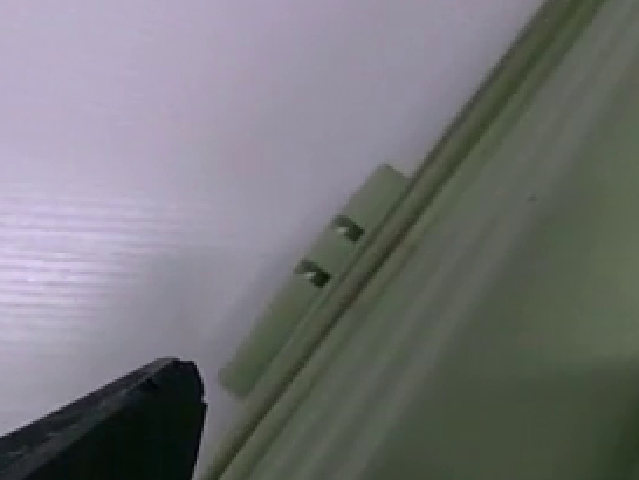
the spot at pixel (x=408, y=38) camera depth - 376 mm.
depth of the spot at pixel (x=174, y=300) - 348 mm.
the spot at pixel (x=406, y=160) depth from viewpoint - 367 mm.
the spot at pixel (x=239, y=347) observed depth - 352 mm.
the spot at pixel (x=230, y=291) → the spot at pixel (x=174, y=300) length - 21 mm.
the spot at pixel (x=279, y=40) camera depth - 367 mm.
